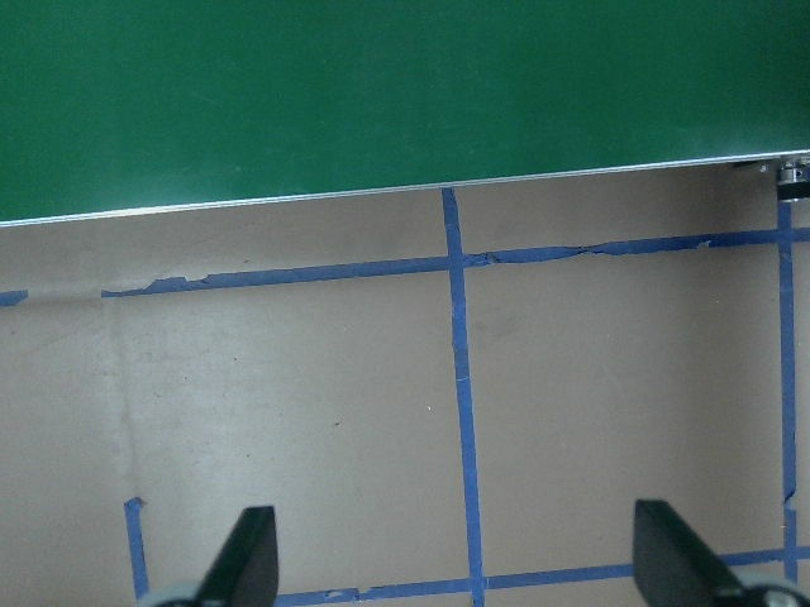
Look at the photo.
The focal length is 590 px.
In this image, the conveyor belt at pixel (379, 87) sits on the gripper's left.
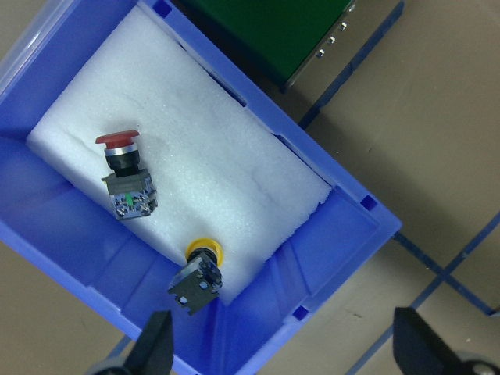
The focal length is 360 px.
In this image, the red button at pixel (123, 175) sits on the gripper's left.
